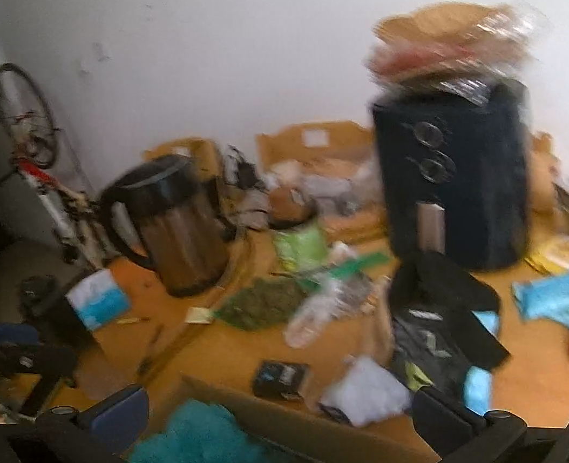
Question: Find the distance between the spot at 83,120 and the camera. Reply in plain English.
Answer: I'd say 68.5 inches.

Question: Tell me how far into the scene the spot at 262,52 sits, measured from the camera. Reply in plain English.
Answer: Estimated at 41.1 inches.

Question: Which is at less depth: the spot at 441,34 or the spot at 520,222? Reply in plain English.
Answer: The spot at 441,34, it seems.

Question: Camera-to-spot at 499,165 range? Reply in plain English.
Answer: The camera is 19.3 inches from the spot at 499,165.

